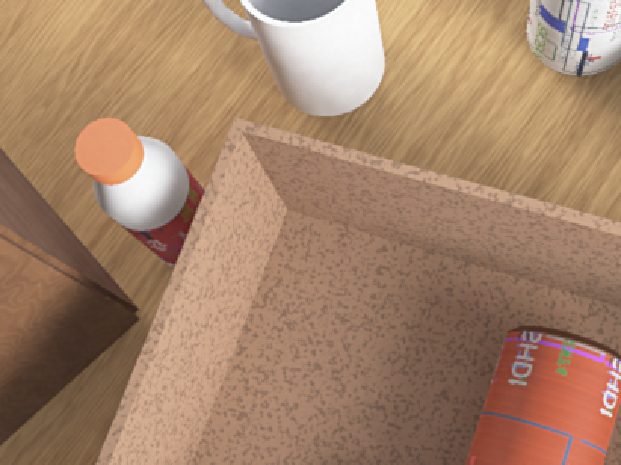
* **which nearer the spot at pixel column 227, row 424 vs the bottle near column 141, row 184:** the bottle near column 141, row 184
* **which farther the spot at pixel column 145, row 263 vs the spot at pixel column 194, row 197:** the spot at pixel column 145, row 263
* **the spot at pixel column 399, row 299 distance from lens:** 50.4 centimetres
